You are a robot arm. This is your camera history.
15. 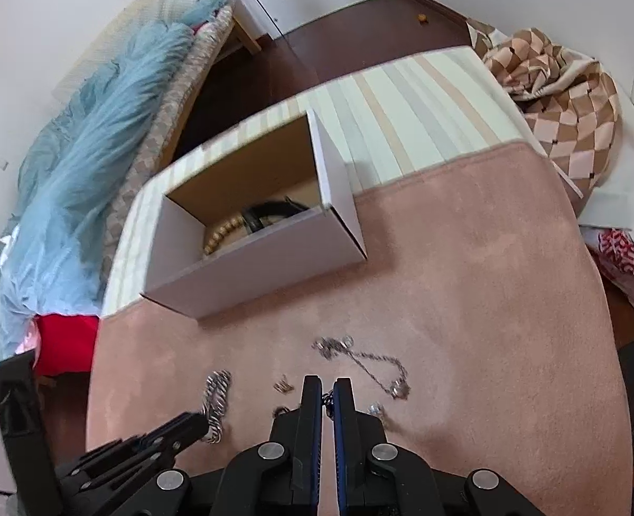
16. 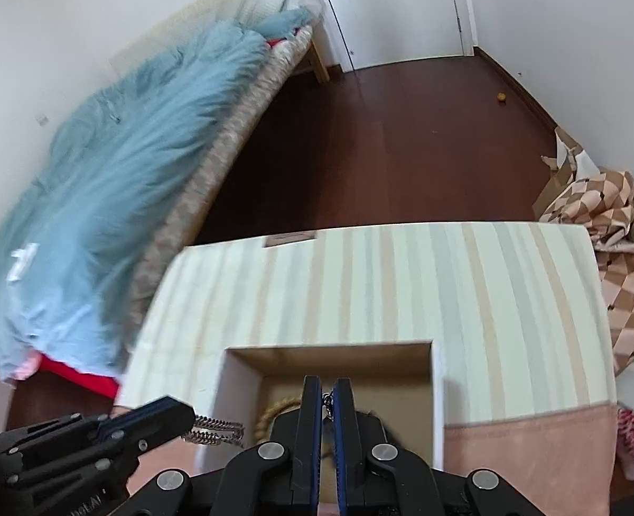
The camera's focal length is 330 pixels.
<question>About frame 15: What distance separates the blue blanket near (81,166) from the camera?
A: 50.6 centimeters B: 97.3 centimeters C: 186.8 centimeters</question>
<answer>A</answer>
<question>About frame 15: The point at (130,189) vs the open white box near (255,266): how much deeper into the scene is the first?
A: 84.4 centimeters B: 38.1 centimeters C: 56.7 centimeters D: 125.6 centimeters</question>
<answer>B</answer>
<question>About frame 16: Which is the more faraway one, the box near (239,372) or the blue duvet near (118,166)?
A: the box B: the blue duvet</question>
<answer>B</answer>
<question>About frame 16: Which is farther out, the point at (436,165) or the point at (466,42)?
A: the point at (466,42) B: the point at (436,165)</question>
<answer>A</answer>
